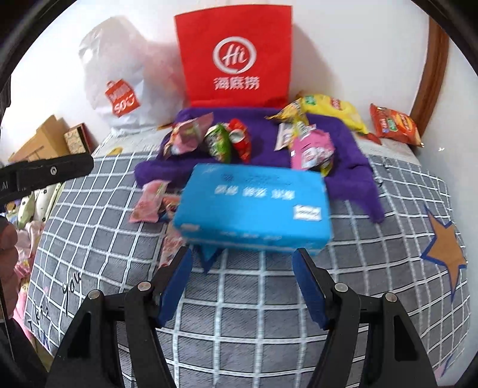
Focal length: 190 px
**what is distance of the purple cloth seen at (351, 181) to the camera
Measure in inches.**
8.5in

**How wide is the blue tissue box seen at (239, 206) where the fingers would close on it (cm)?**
9.0cm

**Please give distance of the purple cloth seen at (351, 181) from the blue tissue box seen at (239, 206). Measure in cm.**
15.8cm

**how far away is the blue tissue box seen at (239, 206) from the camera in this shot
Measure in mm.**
175mm

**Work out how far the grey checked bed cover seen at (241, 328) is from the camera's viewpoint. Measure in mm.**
150mm

